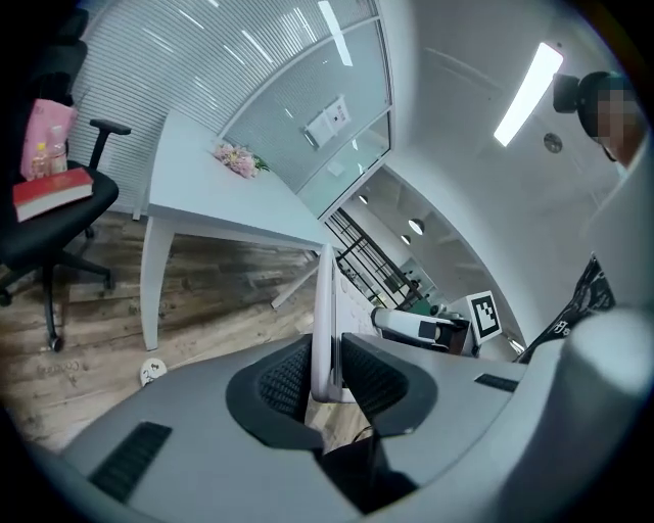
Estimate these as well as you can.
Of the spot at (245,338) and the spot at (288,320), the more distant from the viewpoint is the spot at (288,320).
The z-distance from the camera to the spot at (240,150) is 19.2 in.
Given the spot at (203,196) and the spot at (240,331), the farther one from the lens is the spot at (240,331).
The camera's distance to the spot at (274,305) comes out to 50.6 in.
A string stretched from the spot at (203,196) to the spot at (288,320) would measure 49.0 in.
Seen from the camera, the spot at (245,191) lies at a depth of 18.5 in.
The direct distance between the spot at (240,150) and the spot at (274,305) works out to 45.5 in.
